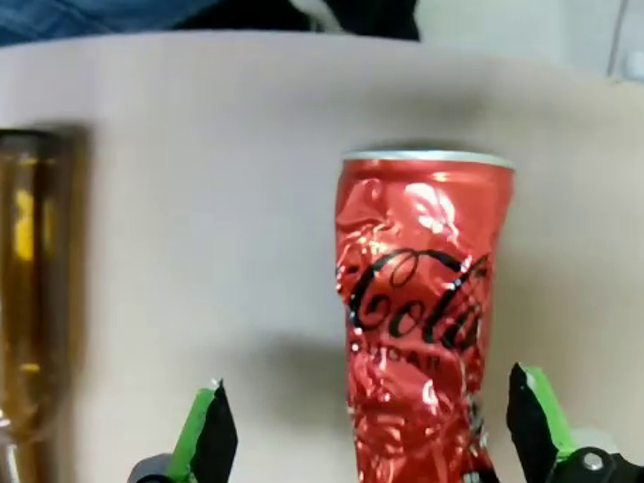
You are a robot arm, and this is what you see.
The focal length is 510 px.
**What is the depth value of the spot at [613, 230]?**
15.9 centimetres

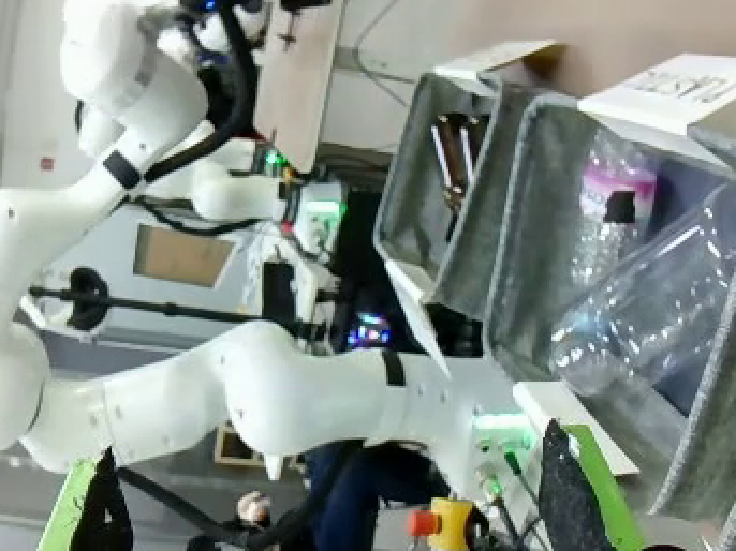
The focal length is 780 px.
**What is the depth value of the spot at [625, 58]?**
64.1 centimetres

